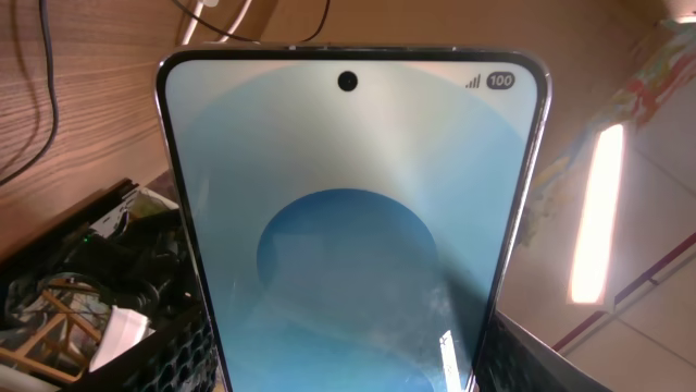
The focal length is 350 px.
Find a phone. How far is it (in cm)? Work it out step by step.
Position in the image: (353, 151)
Edge pixels: (184, 219), (518, 219)
Size in pixels = 518 - 184 = 334 px
True size ~ 7.0 cm
Distance = focal length * true size / size in pixels = 350 * 7.0 / 334 = 7.3 cm
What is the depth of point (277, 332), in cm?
8.7
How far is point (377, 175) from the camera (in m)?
0.070
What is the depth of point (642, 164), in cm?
237.8
